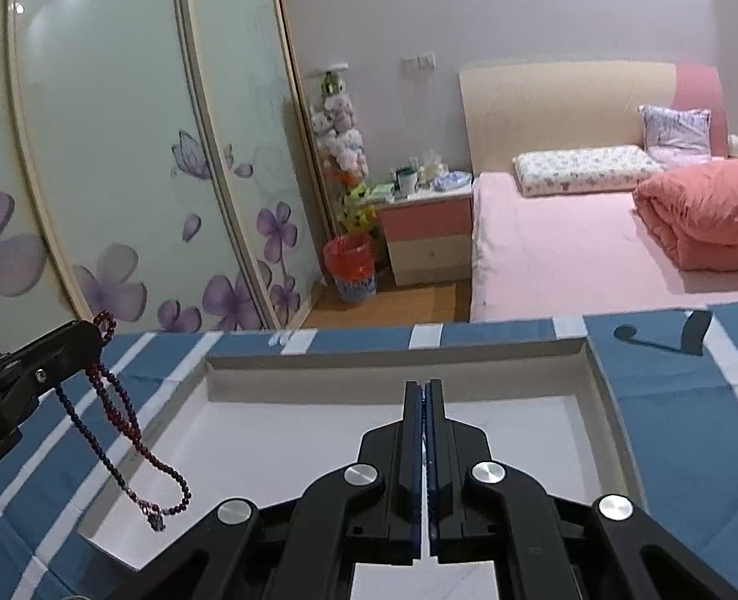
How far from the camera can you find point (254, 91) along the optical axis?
166.9cm

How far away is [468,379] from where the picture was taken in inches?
11.26

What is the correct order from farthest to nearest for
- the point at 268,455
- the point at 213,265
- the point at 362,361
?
the point at 213,265 > the point at 362,361 > the point at 268,455

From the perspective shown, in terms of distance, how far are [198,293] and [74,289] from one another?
558 millimetres

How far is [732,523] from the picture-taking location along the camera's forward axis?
0.125 meters

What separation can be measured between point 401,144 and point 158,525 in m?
2.121

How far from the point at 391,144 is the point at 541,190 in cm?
90.5

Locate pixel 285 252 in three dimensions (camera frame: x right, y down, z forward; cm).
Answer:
(-40.4, -22.4, 192.8)

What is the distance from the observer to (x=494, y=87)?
175.4cm

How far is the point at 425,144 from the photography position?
6.701 feet

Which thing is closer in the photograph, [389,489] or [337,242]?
[389,489]

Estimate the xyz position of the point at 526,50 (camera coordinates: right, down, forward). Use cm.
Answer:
(75.1, -126.3, 165.8)

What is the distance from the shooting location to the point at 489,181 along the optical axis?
183.7 cm

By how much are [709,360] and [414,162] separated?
203.3 cm

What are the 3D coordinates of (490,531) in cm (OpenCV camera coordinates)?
(2.2, 4.5, 6.6)

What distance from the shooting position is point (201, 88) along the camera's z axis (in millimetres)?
1301

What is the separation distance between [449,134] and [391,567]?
2.102m

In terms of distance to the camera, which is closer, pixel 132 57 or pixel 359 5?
pixel 132 57

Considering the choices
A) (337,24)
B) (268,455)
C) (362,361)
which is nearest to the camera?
(268,455)

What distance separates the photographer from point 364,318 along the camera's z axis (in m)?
1.920

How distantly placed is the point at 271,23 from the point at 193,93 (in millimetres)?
822

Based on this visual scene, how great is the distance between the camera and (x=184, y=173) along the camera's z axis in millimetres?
1302
